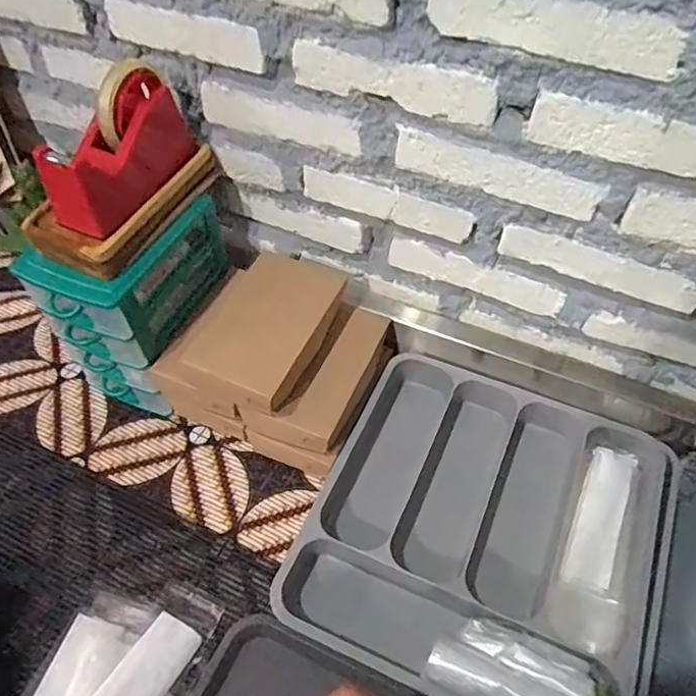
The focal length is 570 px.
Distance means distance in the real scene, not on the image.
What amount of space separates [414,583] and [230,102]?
1.692 feet

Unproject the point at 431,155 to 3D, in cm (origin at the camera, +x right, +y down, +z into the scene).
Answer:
(7.9, -18.1, 54.4)

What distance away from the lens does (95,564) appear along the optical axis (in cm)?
58.3

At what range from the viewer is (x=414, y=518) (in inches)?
24.03

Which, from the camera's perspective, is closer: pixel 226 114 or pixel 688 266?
pixel 688 266

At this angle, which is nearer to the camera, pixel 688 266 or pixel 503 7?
pixel 503 7

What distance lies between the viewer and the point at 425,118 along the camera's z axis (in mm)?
520

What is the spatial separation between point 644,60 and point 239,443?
540mm

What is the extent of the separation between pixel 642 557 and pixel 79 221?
63.5 cm

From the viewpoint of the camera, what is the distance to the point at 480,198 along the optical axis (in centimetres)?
55.1

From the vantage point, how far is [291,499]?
636 mm

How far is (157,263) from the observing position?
0.60 m

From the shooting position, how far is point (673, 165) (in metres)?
0.45

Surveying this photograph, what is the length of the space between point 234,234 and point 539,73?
16.64 inches

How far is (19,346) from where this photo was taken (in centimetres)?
77.8

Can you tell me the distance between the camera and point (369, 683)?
0.51 meters

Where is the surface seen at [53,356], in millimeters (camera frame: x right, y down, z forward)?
(-395, 13, 766)

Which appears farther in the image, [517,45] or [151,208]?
[151,208]

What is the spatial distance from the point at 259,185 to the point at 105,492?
39.5 centimetres

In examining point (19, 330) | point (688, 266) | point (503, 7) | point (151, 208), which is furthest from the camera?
point (19, 330)

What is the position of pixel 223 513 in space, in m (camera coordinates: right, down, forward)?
(-0.138, 0.185, 0.626)

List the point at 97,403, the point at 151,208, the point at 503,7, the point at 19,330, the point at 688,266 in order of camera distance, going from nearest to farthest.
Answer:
the point at 503,7
the point at 688,266
the point at 151,208
the point at 97,403
the point at 19,330

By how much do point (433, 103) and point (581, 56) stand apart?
0.12m
